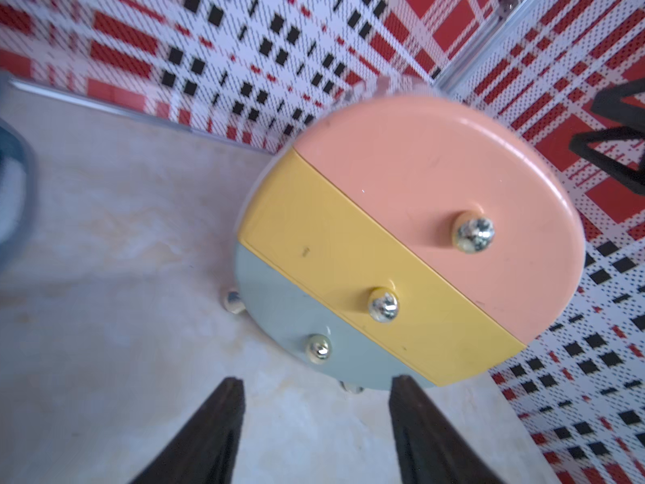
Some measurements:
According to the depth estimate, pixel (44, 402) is 16 cm from the camera.
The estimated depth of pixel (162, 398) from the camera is 20 cm.
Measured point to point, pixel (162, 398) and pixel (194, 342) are 4 cm apart.
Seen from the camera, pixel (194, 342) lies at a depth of 23 cm.
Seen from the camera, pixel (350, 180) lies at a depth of 16 cm.
